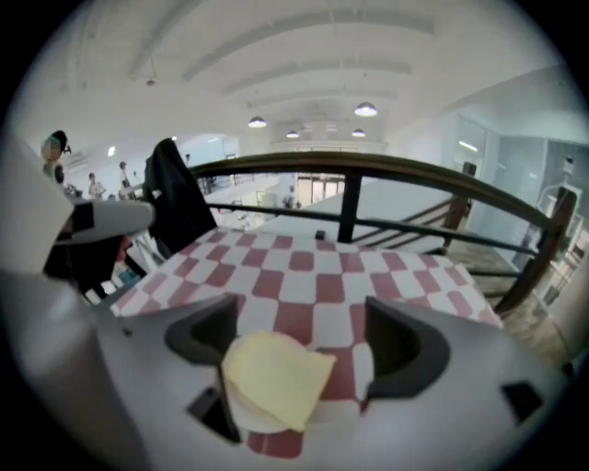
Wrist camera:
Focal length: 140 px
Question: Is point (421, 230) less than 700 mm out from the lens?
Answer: Yep

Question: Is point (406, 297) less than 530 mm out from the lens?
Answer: Yep

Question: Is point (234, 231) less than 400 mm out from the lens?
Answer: Nope

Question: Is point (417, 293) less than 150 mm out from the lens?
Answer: Nope

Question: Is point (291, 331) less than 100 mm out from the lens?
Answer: Nope

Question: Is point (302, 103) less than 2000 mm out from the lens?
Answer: Nope

